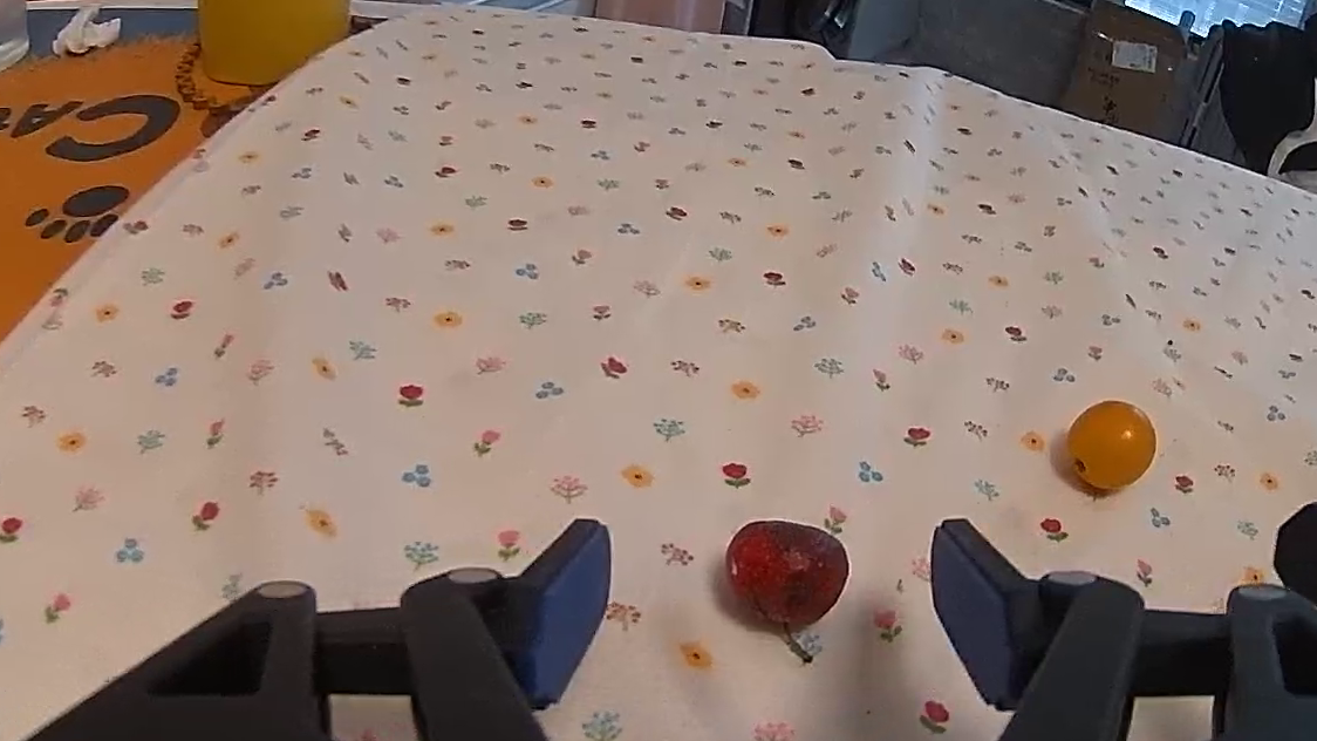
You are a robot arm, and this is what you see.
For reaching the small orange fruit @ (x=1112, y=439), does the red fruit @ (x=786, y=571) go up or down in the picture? Up
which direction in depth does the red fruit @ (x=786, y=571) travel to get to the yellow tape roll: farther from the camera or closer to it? Farther
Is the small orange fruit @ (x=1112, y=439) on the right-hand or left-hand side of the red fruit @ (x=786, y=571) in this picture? Right
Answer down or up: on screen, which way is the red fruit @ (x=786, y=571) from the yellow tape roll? Down
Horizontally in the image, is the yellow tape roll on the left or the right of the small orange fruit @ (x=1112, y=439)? Left
